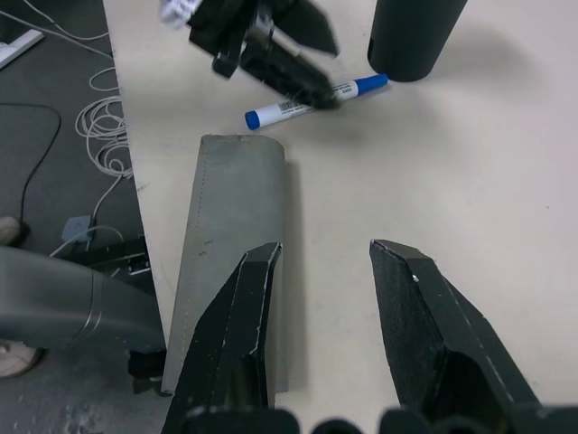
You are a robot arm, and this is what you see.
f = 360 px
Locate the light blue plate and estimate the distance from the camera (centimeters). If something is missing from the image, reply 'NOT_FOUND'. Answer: NOT_FOUND
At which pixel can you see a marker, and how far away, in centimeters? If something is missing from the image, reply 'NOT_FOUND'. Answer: (361, 87), 26.3 cm
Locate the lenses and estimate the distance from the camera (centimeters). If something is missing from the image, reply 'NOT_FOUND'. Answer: NOT_FOUND
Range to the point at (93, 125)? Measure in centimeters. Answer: 113.8 cm
